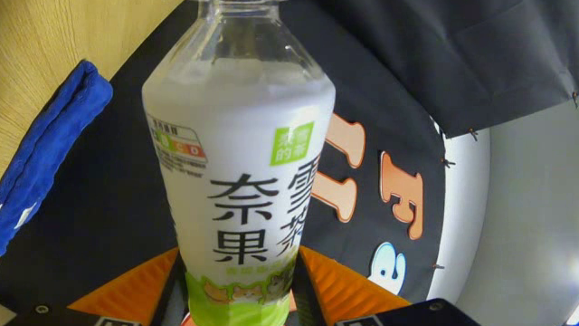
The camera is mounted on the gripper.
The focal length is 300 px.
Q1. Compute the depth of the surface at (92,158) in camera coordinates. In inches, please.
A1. 13.0in

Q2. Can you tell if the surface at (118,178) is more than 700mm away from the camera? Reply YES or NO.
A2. NO

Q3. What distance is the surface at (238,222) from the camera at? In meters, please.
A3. 0.089m

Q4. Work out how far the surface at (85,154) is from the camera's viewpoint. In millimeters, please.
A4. 325mm

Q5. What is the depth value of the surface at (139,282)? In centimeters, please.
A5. 10.0cm

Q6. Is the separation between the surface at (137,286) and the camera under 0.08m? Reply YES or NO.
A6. NO

